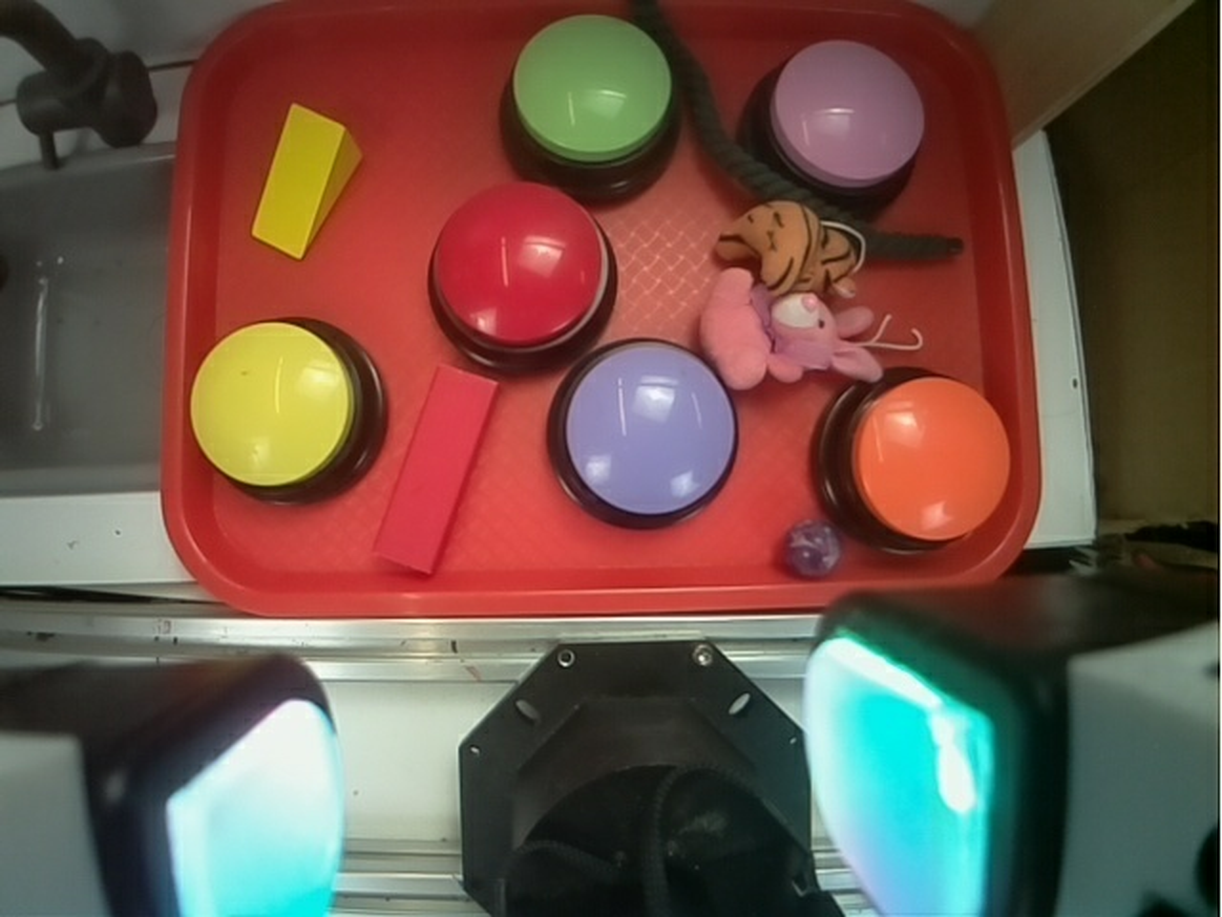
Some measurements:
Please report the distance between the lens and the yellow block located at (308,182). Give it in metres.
Approximately 0.289 metres
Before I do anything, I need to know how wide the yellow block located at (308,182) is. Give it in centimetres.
Approximately 3.4 centimetres
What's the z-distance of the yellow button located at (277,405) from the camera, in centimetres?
Approximately 26.5 centimetres
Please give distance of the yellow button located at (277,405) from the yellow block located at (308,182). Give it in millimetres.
Approximately 110 millimetres
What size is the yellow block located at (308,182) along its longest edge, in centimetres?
Approximately 6.5 centimetres
